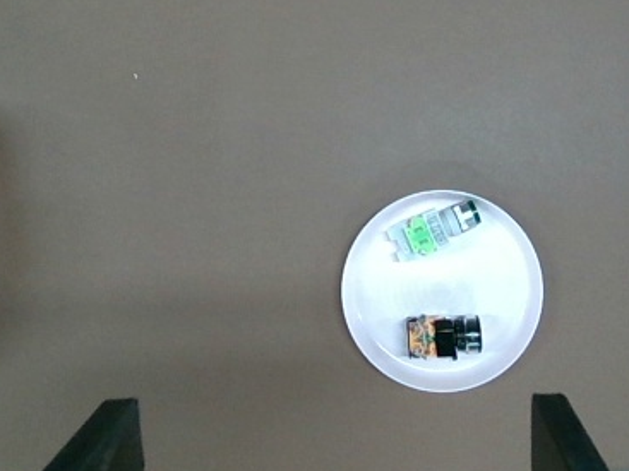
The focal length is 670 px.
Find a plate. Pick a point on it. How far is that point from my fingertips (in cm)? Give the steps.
Where the fingertips would meet: pixel (335, 408), depth ≈ 16.4 cm
Plate: pixel (487, 276), depth ≈ 62.1 cm
Forward = object depth - fingertip depth = 62.1 - 16.4 = 45.7 cm
Right of the fingertips ≈ 11.2 cm
Down from the fingertips ≈ 4.3 cm
Distance = √(forward² + right² + down²) = √(45.7² + 11.2² + 4.3²) = 47.2 cm
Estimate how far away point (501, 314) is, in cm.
61.9
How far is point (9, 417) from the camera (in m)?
0.616
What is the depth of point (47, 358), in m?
0.619
